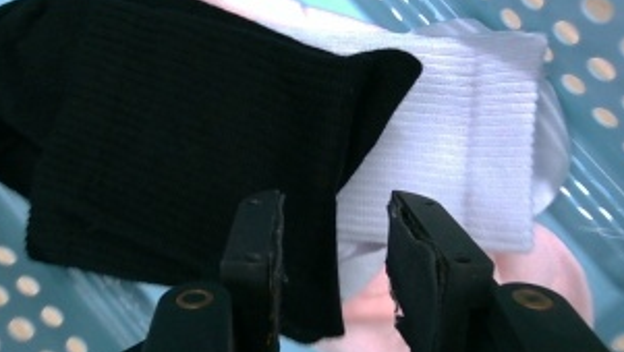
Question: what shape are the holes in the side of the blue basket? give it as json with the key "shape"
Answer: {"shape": "round"}

Question: What's the camera depth reading for the spot @ 158,125? No need to be exact.
Answer: roughly 142 mm

Question: Guess how far the pink cloth @ 376,324 is from the lens. No need to be exact.
Answer: roughly 161 mm

Question: Which lies at the greater depth: the point at 575,152 or the point at 214,197?
Answer: the point at 575,152

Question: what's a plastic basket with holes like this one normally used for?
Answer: holding laundry

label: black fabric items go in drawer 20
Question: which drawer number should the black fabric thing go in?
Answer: drawer 20

Question: In the actual world, the pink cloth @ 376,324 is how far from the spot @ 158,125? No need to be exact.
Answer: roughly 102 mm

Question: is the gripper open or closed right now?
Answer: the gripper is open, with a gap between its two fingers.

